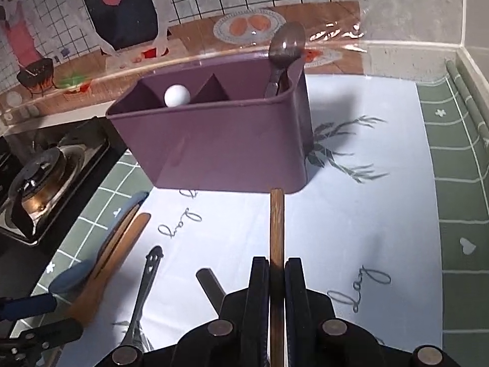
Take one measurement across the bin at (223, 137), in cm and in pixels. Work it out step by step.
Actual span ~ 13.5 cm
Opposite edges: (207, 190), (212, 57)
Span in pixels = sqrt((212 - 207)**2 + (190 - 57)**2) = 133 px
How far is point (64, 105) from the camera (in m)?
0.628
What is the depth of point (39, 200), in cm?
34.9
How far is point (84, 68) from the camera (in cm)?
54.9
